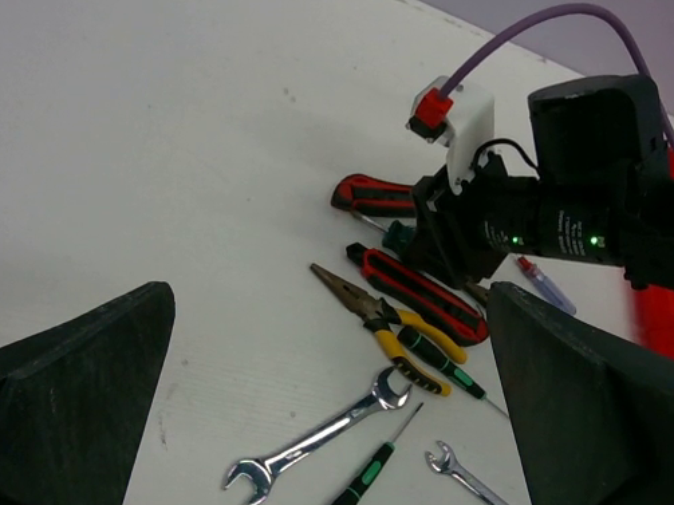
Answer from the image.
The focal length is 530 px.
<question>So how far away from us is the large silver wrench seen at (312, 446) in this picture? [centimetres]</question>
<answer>40.5</answer>
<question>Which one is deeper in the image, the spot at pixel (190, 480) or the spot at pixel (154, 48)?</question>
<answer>spot at pixel (154, 48)</answer>
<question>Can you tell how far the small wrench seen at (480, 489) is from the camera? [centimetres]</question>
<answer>44.2</answer>
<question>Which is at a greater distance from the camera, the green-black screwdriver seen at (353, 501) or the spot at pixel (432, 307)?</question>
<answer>spot at pixel (432, 307)</answer>
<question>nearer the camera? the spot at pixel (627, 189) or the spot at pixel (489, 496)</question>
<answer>spot at pixel (627, 189)</answer>
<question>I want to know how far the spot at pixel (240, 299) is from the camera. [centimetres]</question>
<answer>43.2</answer>
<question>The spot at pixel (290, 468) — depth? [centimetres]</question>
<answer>39.6</answer>
